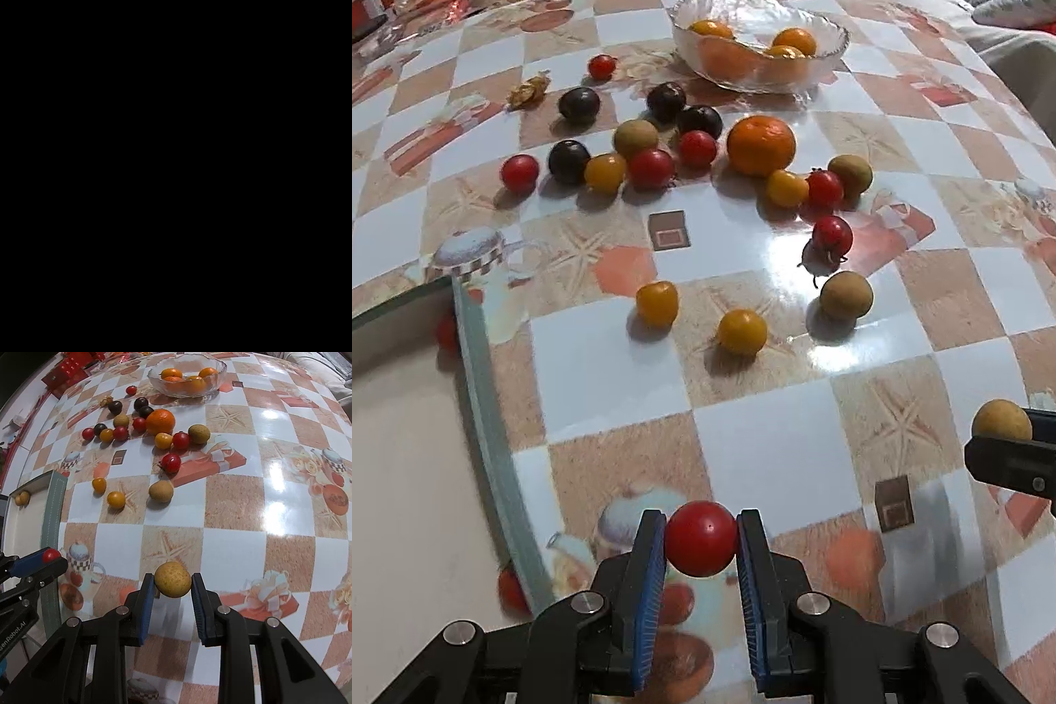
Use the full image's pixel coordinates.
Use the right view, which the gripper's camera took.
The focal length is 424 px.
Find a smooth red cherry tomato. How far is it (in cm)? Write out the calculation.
Position in the image: (700, 536)
Edges: (700, 501), (700, 576)
Size in the image = 576 − 501 = 75 px
Real size ≈ 2.1 cm
Depth = focal length × real size / size in the image = 424 × 2.1 / 75 = 11.9 cm
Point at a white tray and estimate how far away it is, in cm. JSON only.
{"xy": [354, 529], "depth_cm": 15.8}
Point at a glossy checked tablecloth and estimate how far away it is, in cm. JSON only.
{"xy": [594, 357], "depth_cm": 19.0}
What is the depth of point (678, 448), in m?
0.184
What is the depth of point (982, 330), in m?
0.209
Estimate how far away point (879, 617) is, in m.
0.174
